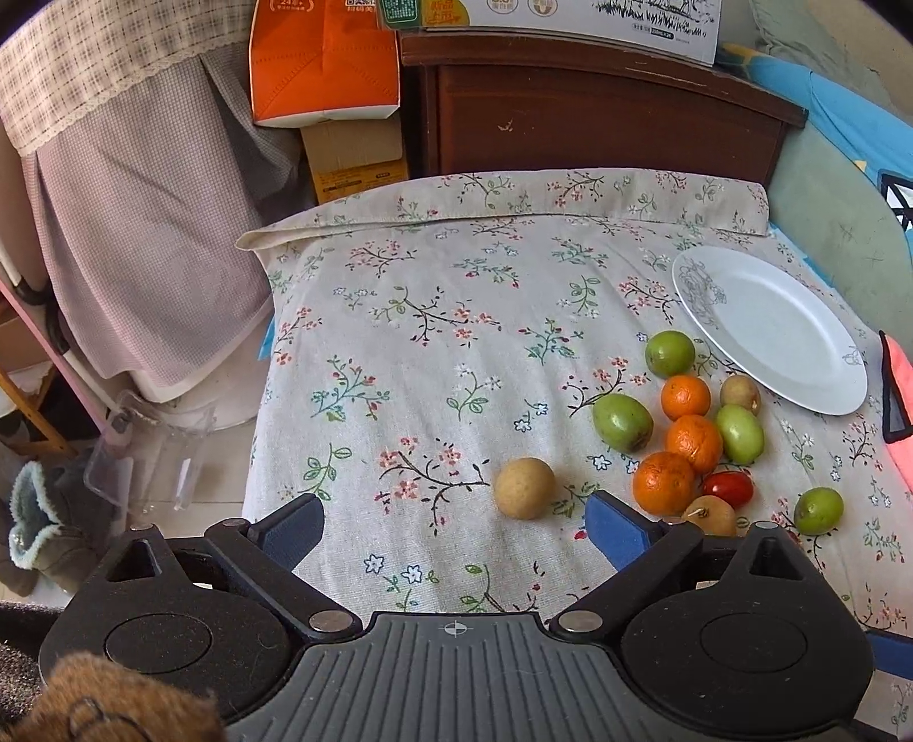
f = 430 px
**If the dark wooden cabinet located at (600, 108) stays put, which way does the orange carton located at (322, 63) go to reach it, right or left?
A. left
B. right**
B.

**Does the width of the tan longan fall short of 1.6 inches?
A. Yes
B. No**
A.

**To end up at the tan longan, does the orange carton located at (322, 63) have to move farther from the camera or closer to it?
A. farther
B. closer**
B.

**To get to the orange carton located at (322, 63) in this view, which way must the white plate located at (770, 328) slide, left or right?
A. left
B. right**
A.

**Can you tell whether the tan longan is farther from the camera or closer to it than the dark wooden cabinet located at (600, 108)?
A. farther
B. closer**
B.

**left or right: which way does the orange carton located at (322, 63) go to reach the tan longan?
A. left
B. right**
B.

